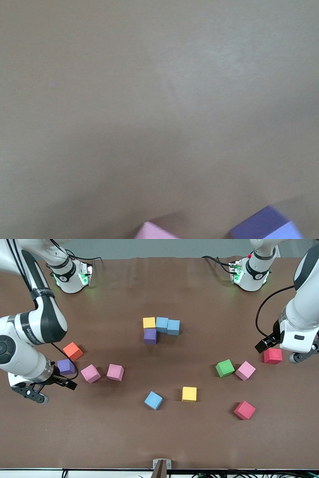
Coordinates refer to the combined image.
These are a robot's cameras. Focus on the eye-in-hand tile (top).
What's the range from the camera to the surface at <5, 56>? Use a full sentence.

The estimated depth of the surface at <5, 56> from the camera is 35.9 centimeters.

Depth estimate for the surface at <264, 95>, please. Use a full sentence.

The camera depth at the surface at <264, 95> is 36.2 centimeters.

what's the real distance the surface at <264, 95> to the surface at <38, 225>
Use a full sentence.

A straight line from the surface at <264, 95> to the surface at <38, 225> would be 31.6 centimeters long.

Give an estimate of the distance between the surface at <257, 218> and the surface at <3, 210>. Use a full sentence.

Between the surface at <257, 218> and the surface at <3, 210>, the distance is 30.9 centimeters.

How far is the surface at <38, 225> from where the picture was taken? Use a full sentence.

From the viewpoint of this photo, the surface at <38, 225> is 36.5 centimeters away.

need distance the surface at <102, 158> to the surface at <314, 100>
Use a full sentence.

The surface at <102, 158> and the surface at <314, 100> sit about 26.2 centimeters from each other.

